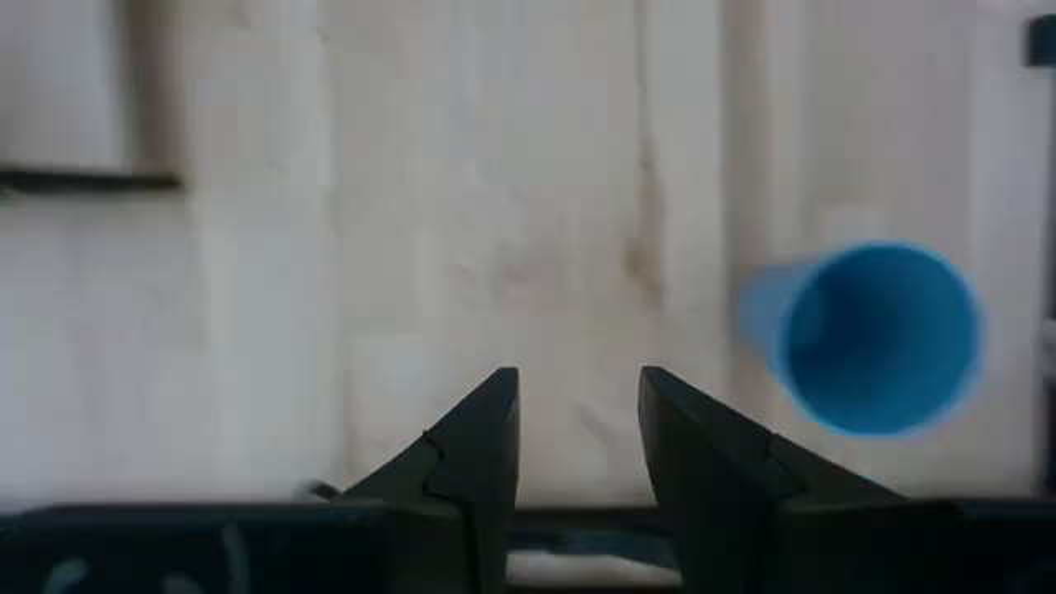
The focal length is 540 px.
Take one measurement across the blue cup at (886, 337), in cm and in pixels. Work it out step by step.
Real size ≈ 8.3 cm
Endpoints: (767, 366), (981, 316)
Apparent size = √((981 − 767)² + (366 − 316)²) = 220 px
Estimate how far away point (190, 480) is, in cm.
35.2
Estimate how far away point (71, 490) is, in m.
0.359
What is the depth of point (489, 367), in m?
0.331
